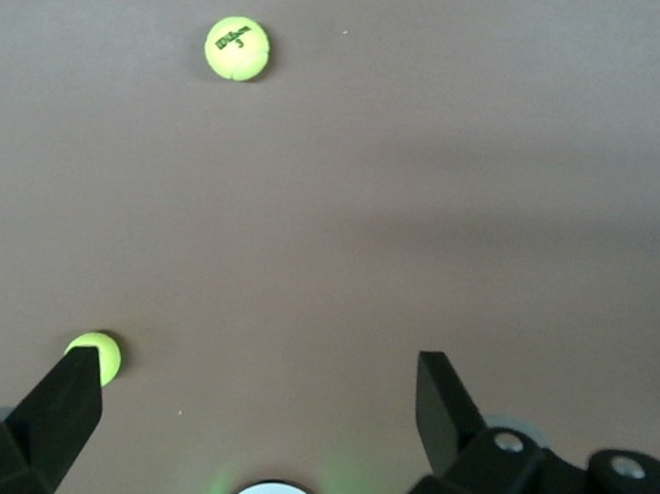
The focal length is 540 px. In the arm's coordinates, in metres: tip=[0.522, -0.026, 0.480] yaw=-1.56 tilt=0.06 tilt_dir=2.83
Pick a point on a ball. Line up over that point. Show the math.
Ball: pixel (238, 46)
Going straight down, the gripper lands at: (293, 169)
Offset right in the image ~ -0.052 m
Offset up in the image ~ 0.140 m
Image right, in the arm's axes = (cos(yaw), sin(yaw)) = (cos(-1.56), sin(-1.56)) = (0.011, -1.000)
Image up, in the arm's axes = (-sin(yaw), cos(yaw)) = (1.000, 0.011)
Move = offset right * image right + offset up * image up = -0.052 * (0.011, -1.000) + 0.140 * (1.000, 0.011) = (0.139, 0.054) m
New position = tip + move = (0.522, -0.026) + (0.139, 0.054) = (0.661, 0.028) m
Distance to move = sqrt(0.139**2 + 0.054**2) = 0.149 m
Lined up already (within 0.02 m)? 0.149 >= 0.02, so no
